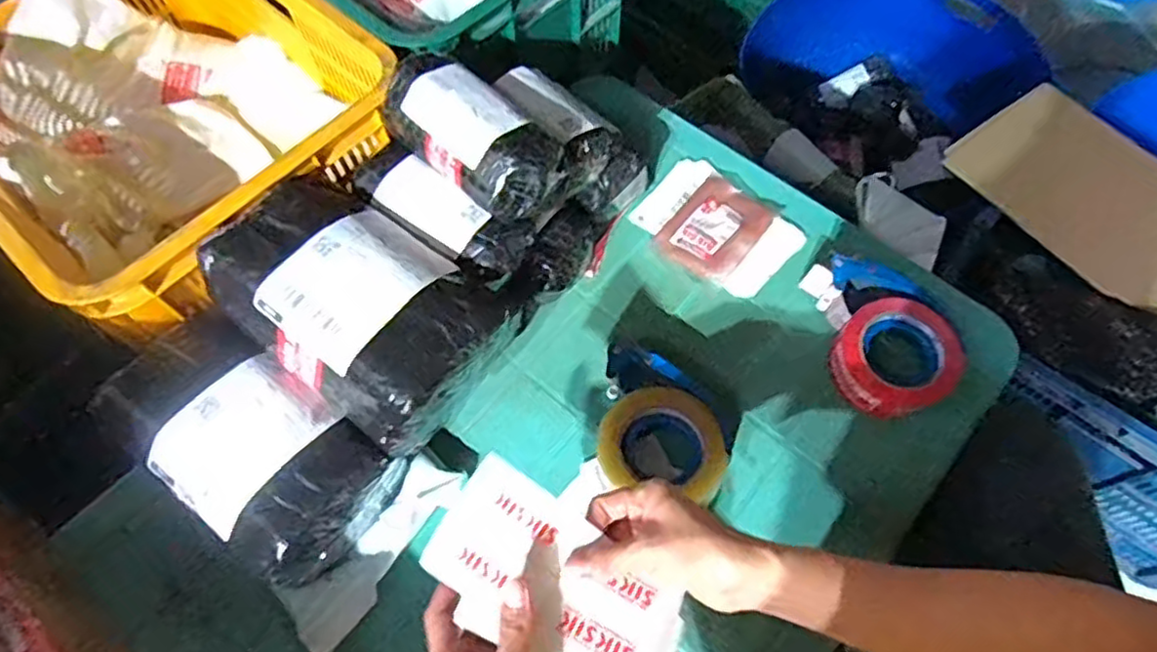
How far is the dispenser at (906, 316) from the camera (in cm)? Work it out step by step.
Edges: (842, 254), (900, 417)
True size ≈ 17.7 cm
Size in pixels = √((900 − 842)² + (417 − 254)²) = 173 px
Focal length ≈ 670 px
Distance = focal length × true size / size in pixels = 670 × 17.7 / 173 = 68.5 cm
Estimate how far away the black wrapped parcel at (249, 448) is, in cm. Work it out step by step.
Edges: (123, 366), (357, 549)
True size ≈ 26.3 cm
Size in pixels = √((357 − 123)² + (549 − 366)²) = 297 px
Distance = focal length × true size / size in pixels = 670 × 26.3 / 297 = 59.3 cm
